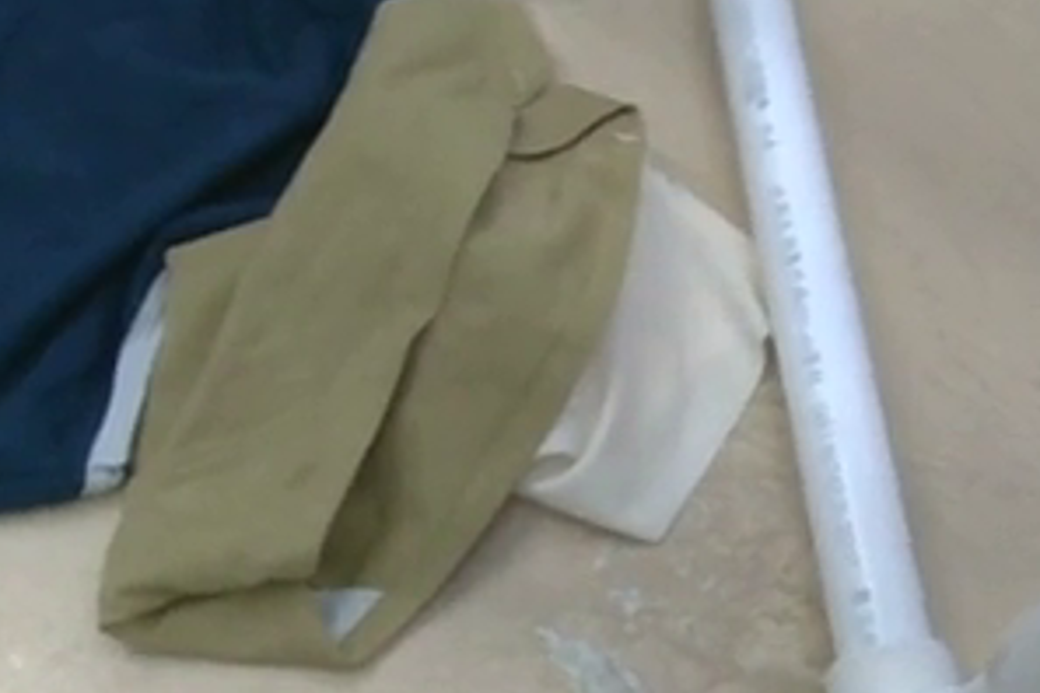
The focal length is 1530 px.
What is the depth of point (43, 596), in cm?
37.8
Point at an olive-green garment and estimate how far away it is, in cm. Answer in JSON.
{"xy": [383, 320], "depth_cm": 38.8}
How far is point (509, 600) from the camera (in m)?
0.396
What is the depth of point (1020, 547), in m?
0.424
